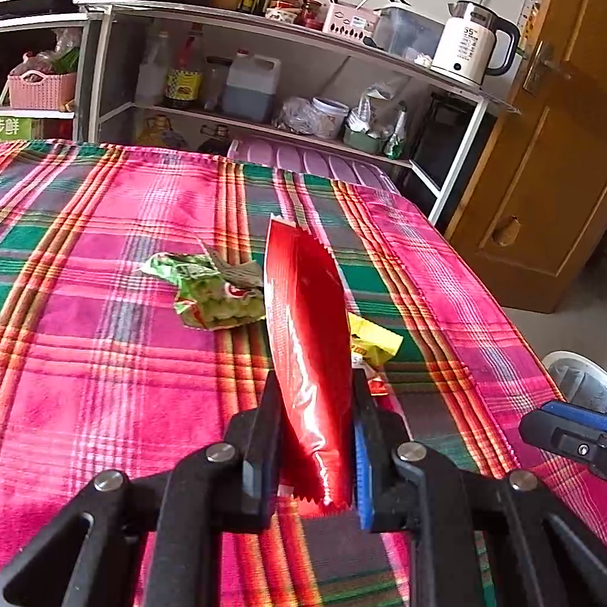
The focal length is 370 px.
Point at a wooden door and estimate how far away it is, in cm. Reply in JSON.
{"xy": [589, 112], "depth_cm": 90.9}
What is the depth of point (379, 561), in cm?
13.1
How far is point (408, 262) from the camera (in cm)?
35.6
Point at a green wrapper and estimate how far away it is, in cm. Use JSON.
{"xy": [211, 292], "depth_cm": 20.8}
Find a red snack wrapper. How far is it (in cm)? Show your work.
Location: (303, 328)
Edge pixels: (274, 368), (350, 361)
Size in pixels = sqrt((350 - 274)**2 + (368 - 361)**2) = 76 px
Real size ~ 2.2 cm
Depth = focal length * real size / size in pixels = 370 * 2.2 / 76 = 10.7 cm
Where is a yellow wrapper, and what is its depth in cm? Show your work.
Location: (373, 343)
Edge pixels: (361, 357), (377, 324)
Size in pixels = sqrt((377 - 361)**2 + (357 - 324)**2) = 37 px
Real size ~ 2.2 cm
Depth = focal length * real size / size in pixels = 370 * 2.2 / 37 = 22.0 cm
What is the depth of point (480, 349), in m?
0.28
